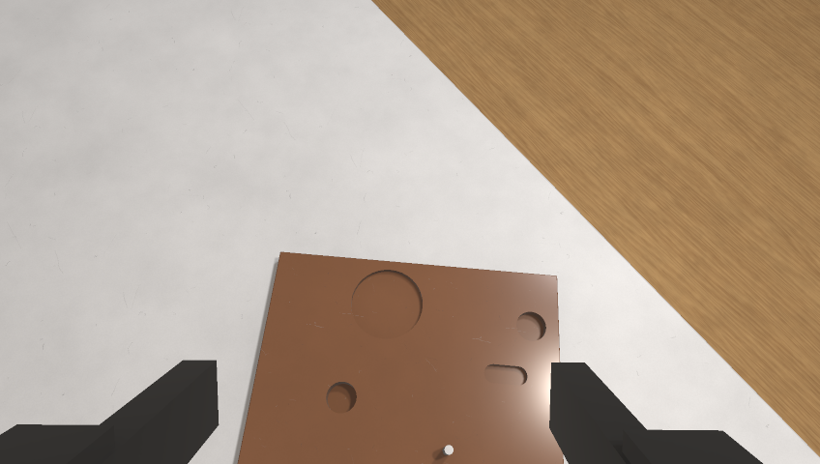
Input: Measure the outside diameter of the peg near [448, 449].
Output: about 5 mm
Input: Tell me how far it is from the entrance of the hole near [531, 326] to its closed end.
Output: about 6 mm
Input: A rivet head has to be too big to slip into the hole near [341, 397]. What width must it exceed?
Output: about 18 mm
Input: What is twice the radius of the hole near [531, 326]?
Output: about 19 mm
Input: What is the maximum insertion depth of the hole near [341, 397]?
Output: about 9 mm
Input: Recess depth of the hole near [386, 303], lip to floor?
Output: about 4 mm
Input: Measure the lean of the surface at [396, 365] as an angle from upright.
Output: about 90°
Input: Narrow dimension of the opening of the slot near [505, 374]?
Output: about 11 mm
